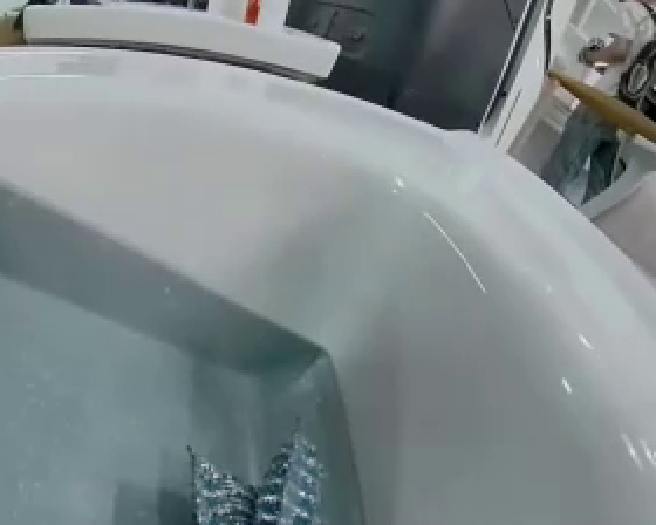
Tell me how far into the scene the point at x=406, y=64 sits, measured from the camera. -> 86.4 centimetres
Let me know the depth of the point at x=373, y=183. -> 17.0 centimetres
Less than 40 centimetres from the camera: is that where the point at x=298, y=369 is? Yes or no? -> yes
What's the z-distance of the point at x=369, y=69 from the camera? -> 92.5 centimetres
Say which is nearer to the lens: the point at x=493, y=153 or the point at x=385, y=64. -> the point at x=493, y=153
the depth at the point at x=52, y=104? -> 11.8 centimetres
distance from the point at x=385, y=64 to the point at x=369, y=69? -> 4.7 centimetres
